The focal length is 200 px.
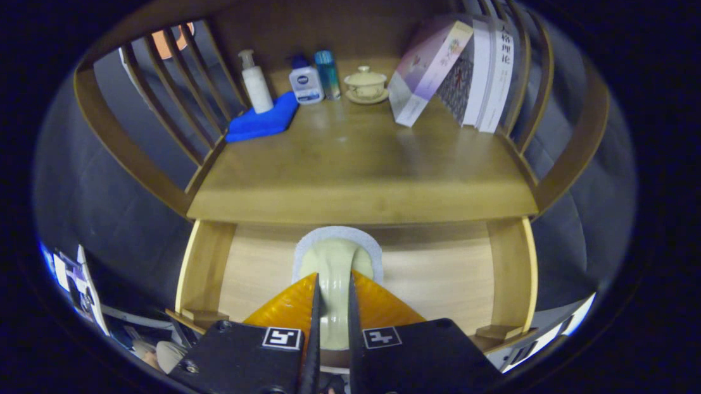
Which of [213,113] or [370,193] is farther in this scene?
[213,113]

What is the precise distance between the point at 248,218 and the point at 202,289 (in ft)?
0.628

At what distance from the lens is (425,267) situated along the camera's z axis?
0.288 meters

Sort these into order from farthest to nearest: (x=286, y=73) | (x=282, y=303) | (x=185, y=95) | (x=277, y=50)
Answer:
(x=286, y=73) > (x=277, y=50) > (x=185, y=95) > (x=282, y=303)

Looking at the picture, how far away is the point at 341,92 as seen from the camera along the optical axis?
404 millimetres

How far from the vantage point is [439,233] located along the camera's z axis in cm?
31.4

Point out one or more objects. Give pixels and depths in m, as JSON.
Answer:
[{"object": "drawer", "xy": [433, 279], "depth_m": 0.275}, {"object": "countertop", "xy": [356, 171], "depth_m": 0.272}, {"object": "white pump bottle", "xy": [256, 82], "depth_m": 0.331}, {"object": "blue cloth", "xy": [261, 124], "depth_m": 0.340}, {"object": "saucer", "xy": [357, 100], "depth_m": 0.365}, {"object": "small white bottle", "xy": [306, 82], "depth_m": 0.349}]

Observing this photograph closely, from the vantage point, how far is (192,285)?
22.4cm

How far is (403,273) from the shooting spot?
0.945 ft

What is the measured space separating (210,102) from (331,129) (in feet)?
0.872

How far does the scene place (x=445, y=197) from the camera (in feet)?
0.762

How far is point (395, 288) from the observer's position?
0.907 ft

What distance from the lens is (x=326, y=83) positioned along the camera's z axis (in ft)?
1.199

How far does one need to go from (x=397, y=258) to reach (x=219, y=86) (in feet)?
1.741

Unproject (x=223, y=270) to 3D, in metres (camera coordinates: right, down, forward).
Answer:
(-0.238, 0.163, 0.307)

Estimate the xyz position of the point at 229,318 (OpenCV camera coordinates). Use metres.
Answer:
(-0.214, 0.259, 0.254)

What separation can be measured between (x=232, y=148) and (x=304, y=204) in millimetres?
233

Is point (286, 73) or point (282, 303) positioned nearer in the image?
point (282, 303)
